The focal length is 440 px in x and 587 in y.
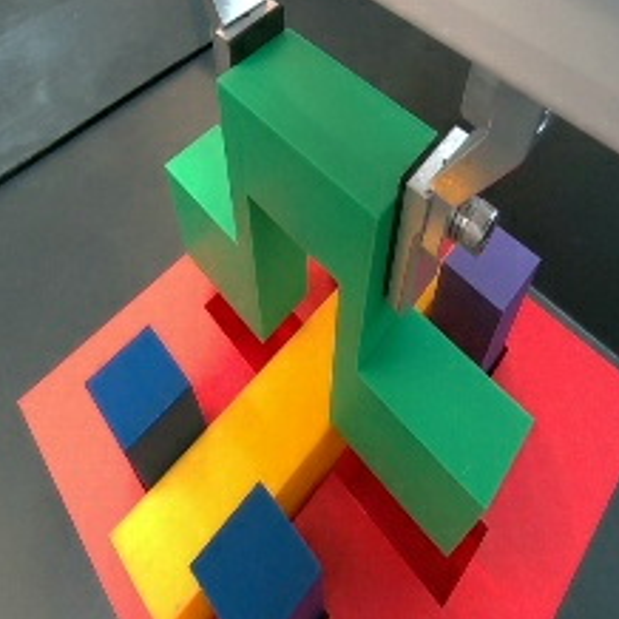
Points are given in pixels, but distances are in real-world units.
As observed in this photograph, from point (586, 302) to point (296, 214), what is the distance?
0.248 meters

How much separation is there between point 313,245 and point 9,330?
283 millimetres

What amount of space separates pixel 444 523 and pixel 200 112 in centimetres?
36.7

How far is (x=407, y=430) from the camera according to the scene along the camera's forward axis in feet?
0.466

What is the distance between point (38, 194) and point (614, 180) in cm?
43.1

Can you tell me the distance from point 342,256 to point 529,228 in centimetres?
23.4

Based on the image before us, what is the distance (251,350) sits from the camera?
293 mm

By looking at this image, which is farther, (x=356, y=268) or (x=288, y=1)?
(x=288, y=1)

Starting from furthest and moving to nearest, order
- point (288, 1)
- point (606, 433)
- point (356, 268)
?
point (288, 1) → point (606, 433) → point (356, 268)

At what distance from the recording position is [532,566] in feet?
0.610

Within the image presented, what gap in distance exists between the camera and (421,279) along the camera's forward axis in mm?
131

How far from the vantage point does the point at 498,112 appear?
8.9 centimetres

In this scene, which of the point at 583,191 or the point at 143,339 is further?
the point at 583,191

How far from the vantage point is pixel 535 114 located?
3.31 inches

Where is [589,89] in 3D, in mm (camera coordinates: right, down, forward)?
(40, -24, 63)

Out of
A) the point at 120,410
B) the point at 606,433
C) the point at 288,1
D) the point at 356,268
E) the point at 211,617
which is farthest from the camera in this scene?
the point at 288,1

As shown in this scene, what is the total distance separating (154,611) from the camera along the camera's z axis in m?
0.157

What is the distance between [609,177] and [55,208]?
0.406 m

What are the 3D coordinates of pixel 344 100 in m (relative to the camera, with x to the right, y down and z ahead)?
(0.010, -0.046, 0.128)

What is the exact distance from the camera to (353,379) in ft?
0.505

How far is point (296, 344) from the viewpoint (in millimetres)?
205

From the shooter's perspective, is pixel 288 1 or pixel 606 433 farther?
pixel 288 1

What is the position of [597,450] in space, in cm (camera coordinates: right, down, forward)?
(13.5, 4.9, 20.8)
